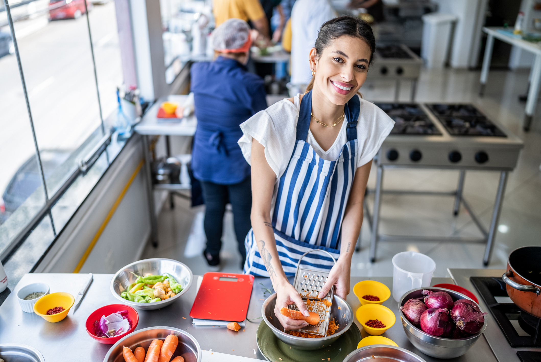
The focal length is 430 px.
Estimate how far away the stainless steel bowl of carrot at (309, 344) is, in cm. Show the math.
Edges: (261, 315), (353, 319)
Physical span ≈ 25.4 cm
Span in the image = sqrt((353 - 261)^2 + (319 - 315)^2) = 92 px
Distance = focal length * physical span / span in the image = 430 * 25.4 / 92 = 118.7 cm
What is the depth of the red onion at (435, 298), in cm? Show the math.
Edges: (423, 299), (452, 301)
Physical span ≈ 8.1 cm
Span in the image = sqrt((452 - 423)^2 + (301 - 299)^2) = 29 px
Distance = focal length * physical span / span in the image = 430 * 8.1 / 29 = 120.1 cm
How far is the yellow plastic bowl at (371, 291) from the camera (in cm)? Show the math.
Edges: (353, 292), (390, 291)
Physical span ≈ 12.1 cm
Span in the image = sqrt((390 - 353)^2 + (292 - 291)^2) = 37 px
Distance = focal length * physical span / span in the image = 430 * 12.1 / 37 = 140.6 cm
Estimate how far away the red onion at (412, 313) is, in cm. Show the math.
Edges: (400, 307), (420, 326)
Physical span ≈ 7.4 cm
Span in the image = sqrt((420 - 400)^2 + (326 - 307)^2) = 28 px
Distance = focal length * physical span / span in the image = 430 * 7.4 / 28 = 113.6 cm
